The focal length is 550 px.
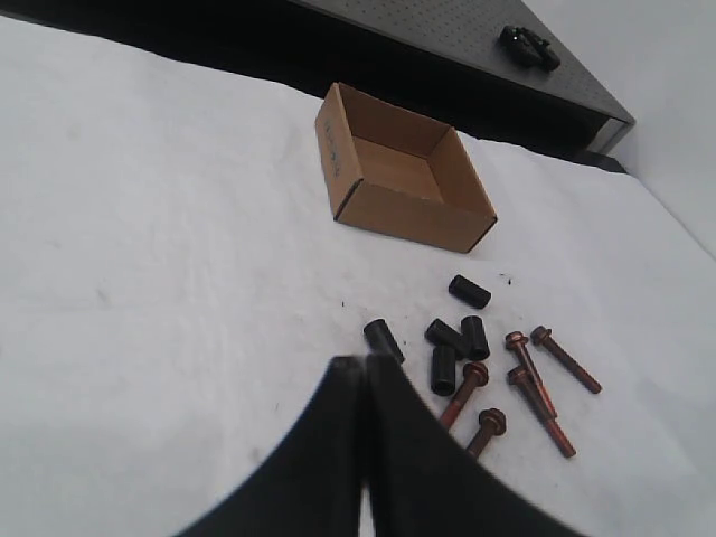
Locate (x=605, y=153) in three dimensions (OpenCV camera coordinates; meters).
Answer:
(0.438, -0.161, 0.987)

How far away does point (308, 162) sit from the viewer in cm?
53.4

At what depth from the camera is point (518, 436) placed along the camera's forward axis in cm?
40.1

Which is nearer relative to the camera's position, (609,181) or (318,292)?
(318,292)

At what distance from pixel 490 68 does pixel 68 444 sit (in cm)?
71.6

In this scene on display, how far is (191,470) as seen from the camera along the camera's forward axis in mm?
280

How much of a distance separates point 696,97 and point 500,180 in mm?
407

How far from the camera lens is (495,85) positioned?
0.804 meters

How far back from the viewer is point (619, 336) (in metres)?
0.565

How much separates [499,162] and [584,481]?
43.5cm

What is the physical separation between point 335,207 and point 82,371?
9.65 inches

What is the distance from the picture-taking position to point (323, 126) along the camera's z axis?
1.790ft

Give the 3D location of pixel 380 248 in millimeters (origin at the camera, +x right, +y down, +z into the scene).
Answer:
(19, 4, 485)

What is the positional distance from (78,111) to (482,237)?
14.28 inches

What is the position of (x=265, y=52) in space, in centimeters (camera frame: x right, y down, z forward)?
(-11.8, -24.3, 70.0)

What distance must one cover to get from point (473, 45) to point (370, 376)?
82.8 cm

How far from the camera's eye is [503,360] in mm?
454

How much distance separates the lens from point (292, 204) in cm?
47.6

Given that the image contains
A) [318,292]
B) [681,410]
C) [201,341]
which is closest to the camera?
[201,341]

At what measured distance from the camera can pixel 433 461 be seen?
77mm

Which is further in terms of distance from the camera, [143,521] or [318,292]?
[318,292]

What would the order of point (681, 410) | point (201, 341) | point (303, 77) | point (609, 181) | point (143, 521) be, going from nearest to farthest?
point (143, 521)
point (201, 341)
point (681, 410)
point (303, 77)
point (609, 181)
